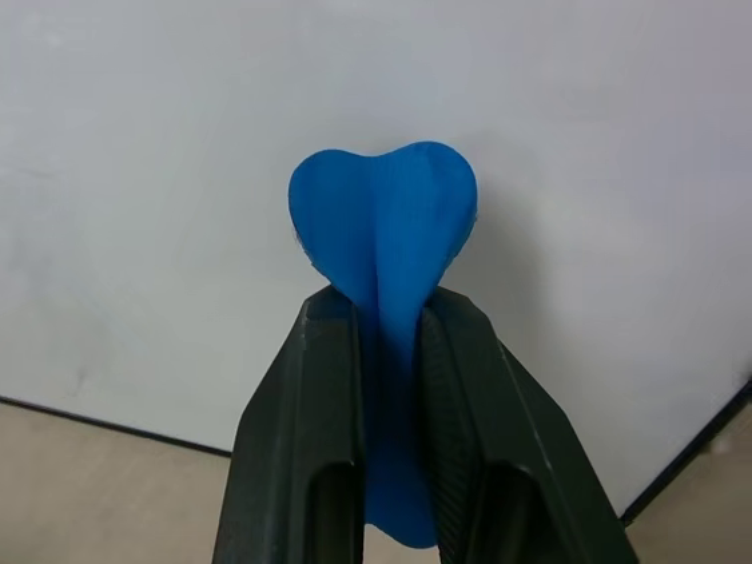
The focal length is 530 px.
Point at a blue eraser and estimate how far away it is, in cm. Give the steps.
Pixel: (388, 223)
Edges: (383, 154), (383, 529)
Span in the image = 529 - 154 = 375 px
Real span ≈ 6.3 cm
Depth = focal length · real span / span in the image = 530 · 6.3 / 375 = 8.9 cm
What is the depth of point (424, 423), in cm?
7.6
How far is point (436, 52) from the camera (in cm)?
10.4
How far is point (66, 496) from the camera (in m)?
0.195
